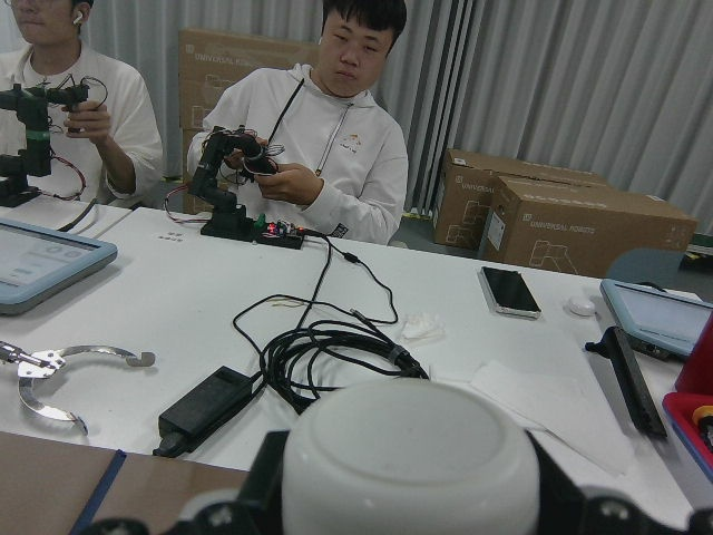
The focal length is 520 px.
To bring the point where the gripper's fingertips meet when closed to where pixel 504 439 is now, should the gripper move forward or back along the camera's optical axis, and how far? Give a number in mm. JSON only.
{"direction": "back", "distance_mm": 40}

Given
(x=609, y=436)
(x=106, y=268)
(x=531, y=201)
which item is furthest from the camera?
(x=531, y=201)

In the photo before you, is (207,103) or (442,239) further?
(442,239)

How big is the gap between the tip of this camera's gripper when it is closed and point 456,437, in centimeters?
4.6

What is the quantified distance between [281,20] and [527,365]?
107.28 inches

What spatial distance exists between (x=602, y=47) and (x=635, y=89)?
326mm

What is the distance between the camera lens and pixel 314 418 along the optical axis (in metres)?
0.127

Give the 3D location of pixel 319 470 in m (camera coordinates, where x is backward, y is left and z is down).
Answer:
(-0.110, 0.008, 0.043)

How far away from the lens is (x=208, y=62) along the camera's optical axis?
260.0 cm

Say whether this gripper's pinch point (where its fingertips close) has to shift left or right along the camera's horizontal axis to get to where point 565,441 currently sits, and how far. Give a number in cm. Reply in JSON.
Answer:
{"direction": "right", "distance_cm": 24.2}

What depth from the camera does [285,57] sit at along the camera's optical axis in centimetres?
263.6

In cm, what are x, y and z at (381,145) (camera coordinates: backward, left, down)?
(-137.0, -6.0, -32.3)

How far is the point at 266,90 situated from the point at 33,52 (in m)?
0.613

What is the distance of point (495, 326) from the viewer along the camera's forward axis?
856 mm

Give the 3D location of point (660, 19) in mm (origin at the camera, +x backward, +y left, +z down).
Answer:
(-2818, -1650, -1359)

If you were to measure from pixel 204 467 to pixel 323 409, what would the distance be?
352 mm

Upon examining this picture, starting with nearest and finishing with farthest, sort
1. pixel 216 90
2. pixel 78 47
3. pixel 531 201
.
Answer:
pixel 78 47 < pixel 531 201 < pixel 216 90

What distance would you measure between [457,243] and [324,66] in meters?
1.869

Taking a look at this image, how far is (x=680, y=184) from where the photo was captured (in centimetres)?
320.9

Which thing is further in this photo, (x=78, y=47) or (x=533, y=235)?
(x=533, y=235)

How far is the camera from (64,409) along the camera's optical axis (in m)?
0.569

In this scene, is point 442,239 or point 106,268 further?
point 442,239

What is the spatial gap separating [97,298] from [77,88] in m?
0.619

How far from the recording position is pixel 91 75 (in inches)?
54.29

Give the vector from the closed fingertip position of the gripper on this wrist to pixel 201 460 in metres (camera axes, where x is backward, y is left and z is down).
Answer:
(-0.372, 0.174, 0.141)

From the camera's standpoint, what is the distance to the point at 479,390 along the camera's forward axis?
699mm

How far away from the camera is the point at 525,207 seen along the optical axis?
8.000ft
